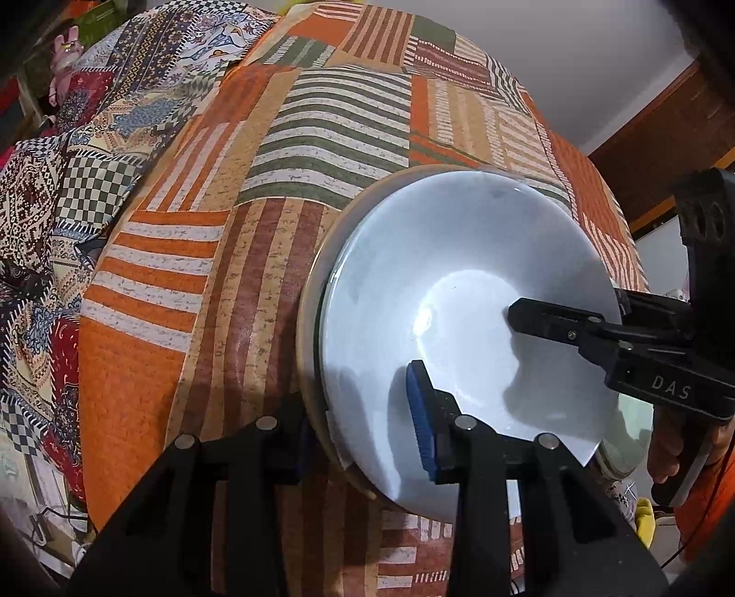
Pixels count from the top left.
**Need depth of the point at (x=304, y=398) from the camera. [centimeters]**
8.2 cm.

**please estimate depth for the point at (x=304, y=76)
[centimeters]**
22.5 cm.

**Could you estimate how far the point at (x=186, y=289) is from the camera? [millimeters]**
148 mm.

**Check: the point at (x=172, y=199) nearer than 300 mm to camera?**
Yes.

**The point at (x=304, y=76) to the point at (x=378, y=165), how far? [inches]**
6.3 in.

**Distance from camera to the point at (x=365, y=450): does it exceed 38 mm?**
Yes.

